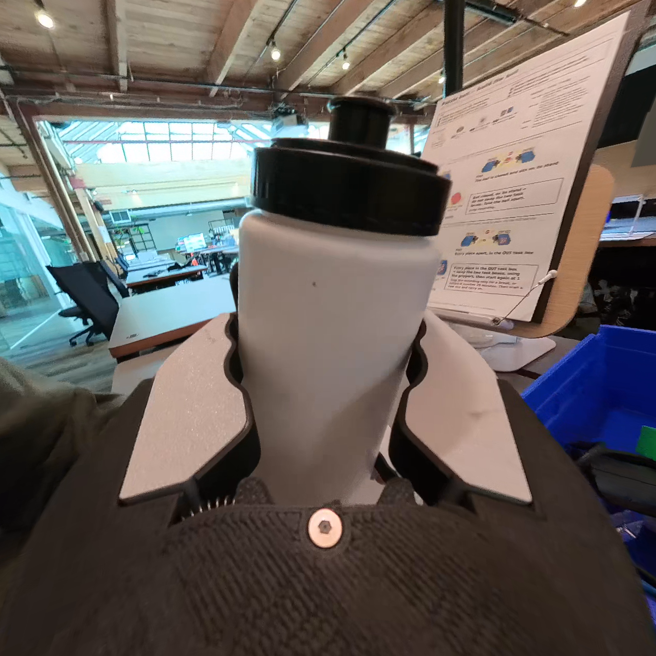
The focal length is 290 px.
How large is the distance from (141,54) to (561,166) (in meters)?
5.505

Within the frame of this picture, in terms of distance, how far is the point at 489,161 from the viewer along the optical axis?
48.2 cm

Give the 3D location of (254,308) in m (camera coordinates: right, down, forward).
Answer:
(-0.024, -0.006, 0.091)

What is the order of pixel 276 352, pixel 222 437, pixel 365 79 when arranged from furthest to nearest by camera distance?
pixel 365 79 → pixel 276 352 → pixel 222 437

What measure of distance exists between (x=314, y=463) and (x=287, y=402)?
0.031 m

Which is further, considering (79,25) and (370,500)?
(79,25)

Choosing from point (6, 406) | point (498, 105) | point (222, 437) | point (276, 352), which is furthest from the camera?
point (498, 105)

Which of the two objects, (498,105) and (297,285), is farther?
(498,105)

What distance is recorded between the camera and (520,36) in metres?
4.922

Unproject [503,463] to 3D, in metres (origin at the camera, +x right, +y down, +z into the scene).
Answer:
(0.039, 0.031, 0.065)

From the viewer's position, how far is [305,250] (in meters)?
0.075

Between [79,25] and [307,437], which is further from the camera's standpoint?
[79,25]

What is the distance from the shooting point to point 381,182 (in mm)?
70

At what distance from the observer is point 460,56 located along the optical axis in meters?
0.758

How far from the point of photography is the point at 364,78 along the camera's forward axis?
4987 mm

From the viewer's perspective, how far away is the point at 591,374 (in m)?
0.346

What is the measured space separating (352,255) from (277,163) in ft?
0.101

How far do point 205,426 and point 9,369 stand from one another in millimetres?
383

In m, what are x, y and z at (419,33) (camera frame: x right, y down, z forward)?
(1.278, -4.130, 4.084)

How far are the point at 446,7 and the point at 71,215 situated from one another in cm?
537.6

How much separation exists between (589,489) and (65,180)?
273.11 inches

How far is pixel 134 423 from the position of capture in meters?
0.072

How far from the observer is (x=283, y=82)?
16.009 ft
